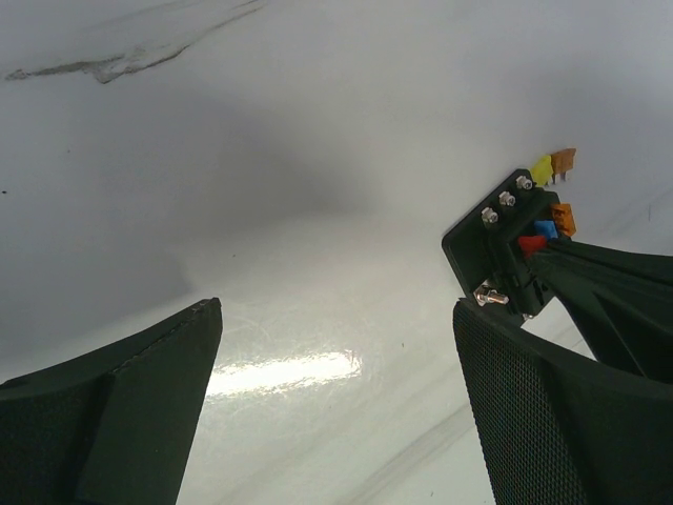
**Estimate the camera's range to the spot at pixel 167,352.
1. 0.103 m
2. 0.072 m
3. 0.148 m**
1

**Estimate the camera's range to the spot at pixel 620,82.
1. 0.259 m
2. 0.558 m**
1

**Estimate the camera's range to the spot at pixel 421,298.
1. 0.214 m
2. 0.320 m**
1

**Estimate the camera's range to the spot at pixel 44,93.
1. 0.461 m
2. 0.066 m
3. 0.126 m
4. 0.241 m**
3

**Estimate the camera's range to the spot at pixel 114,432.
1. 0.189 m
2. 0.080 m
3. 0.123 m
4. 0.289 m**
2

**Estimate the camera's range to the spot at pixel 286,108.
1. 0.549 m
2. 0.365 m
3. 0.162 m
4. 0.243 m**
3

